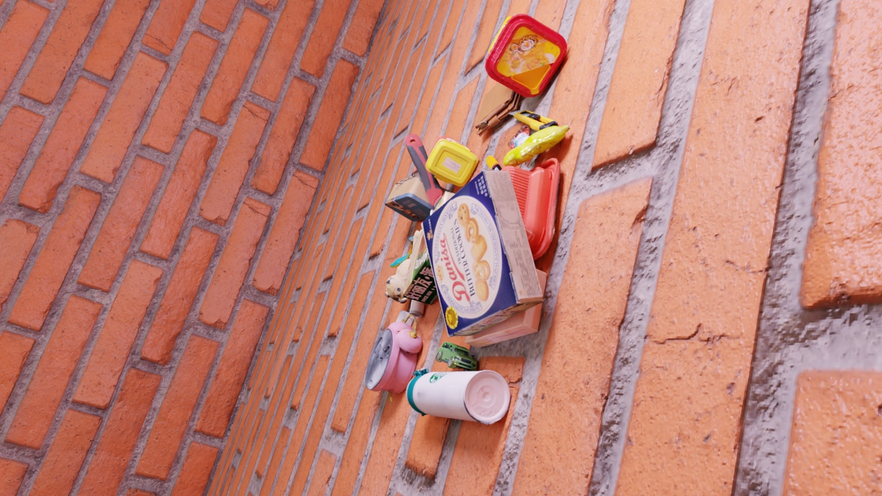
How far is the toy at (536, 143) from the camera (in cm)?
94.5
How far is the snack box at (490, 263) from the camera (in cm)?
86.1
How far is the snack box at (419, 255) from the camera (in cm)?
110.1
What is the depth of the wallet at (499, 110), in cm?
121.7
